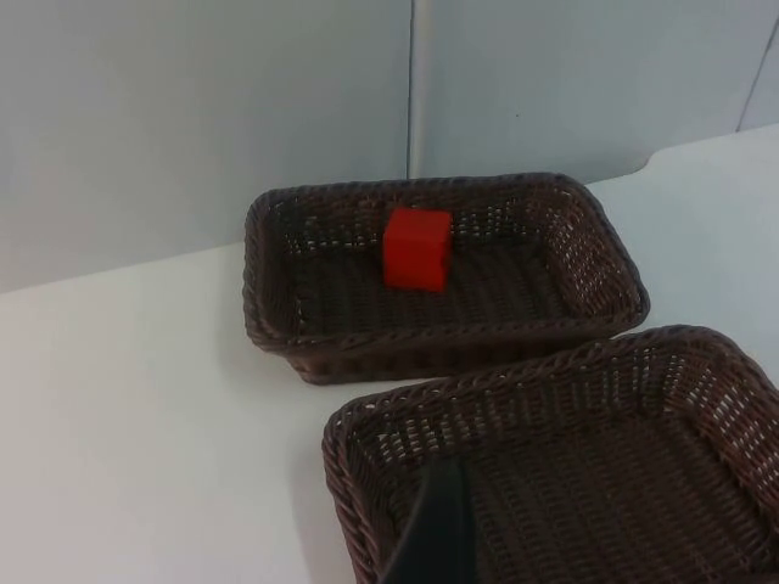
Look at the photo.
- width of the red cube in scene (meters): 0.05
